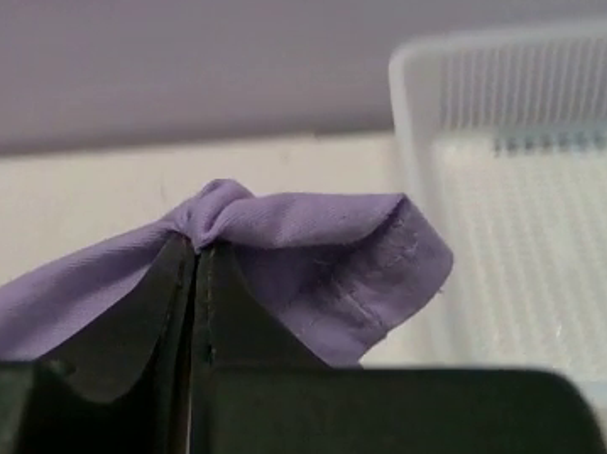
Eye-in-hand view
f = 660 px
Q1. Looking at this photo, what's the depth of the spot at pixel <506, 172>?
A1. 64.9 cm

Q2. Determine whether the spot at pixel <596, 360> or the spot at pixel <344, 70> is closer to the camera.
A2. the spot at pixel <596, 360>

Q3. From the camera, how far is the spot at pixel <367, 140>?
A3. 69.7 cm

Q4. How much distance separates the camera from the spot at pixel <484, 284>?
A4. 58.2 cm

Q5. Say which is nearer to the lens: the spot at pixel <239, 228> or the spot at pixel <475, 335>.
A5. the spot at pixel <239, 228>

